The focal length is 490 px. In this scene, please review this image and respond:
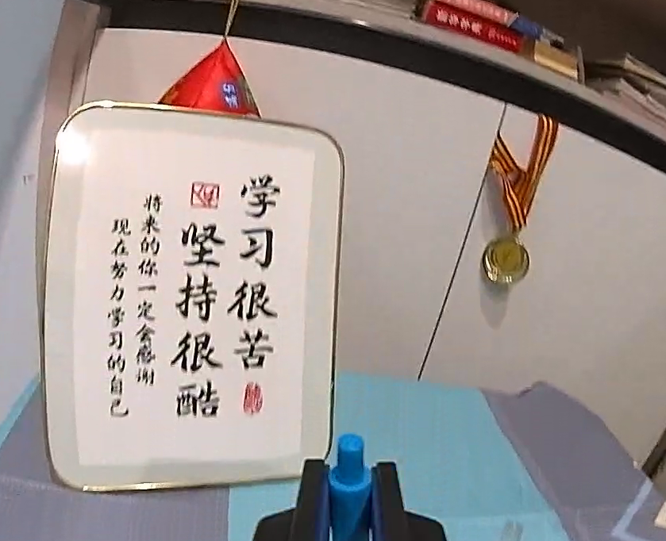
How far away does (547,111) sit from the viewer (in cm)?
58.8

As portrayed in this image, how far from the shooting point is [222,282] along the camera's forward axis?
0.301 meters

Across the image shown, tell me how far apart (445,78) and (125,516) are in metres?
0.573

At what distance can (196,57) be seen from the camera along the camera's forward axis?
530 millimetres

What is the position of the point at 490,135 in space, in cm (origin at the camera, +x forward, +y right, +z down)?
(57.8, 19.4, -17.6)

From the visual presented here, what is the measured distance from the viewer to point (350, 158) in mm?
582

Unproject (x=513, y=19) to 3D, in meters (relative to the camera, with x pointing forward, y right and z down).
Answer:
(0.543, 0.224, -0.336)

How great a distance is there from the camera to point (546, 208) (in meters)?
0.609

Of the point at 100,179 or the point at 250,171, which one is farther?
the point at 250,171

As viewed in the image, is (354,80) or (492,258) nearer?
(354,80)

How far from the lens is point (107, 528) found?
0.234 metres

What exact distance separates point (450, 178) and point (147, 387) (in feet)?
1.483

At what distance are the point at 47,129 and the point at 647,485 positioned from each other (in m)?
0.771

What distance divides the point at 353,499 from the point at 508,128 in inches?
22.54

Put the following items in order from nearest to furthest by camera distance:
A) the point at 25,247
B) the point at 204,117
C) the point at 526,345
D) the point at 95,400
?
1. the point at 95,400
2. the point at 204,117
3. the point at 25,247
4. the point at 526,345

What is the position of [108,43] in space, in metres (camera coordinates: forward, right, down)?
(0.518, -0.279, -0.296)

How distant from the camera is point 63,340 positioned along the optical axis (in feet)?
0.844

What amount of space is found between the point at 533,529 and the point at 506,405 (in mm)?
179

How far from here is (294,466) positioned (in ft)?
1.024

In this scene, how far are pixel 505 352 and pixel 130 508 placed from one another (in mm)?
572

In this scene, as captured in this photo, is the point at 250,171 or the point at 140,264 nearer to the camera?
the point at 140,264

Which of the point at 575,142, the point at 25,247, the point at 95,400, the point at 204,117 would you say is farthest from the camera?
the point at 575,142

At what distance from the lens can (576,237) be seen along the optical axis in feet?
2.045
